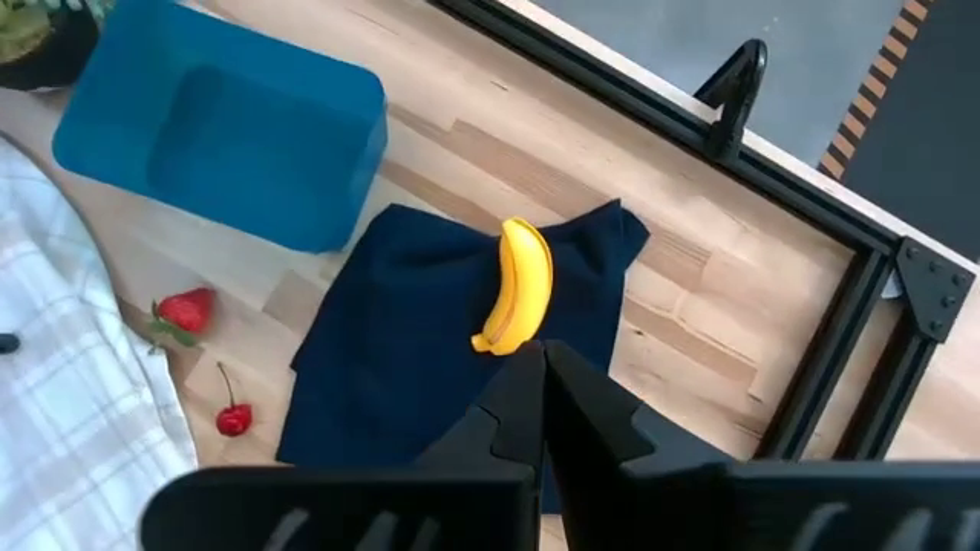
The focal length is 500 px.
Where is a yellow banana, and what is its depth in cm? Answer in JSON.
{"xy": [518, 288], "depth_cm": 33.4}
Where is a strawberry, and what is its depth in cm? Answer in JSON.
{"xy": [182, 311], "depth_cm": 33.9}
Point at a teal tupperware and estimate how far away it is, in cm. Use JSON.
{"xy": [222, 138], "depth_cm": 38.1}
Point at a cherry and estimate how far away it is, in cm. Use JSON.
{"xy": [231, 417], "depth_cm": 35.0}
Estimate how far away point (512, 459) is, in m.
0.059
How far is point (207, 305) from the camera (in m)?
0.358
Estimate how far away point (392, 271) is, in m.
0.357
